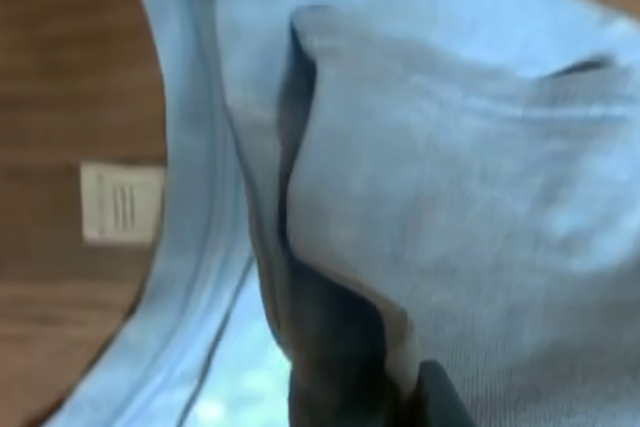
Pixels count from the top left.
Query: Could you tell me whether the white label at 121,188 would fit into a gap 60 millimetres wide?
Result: yes
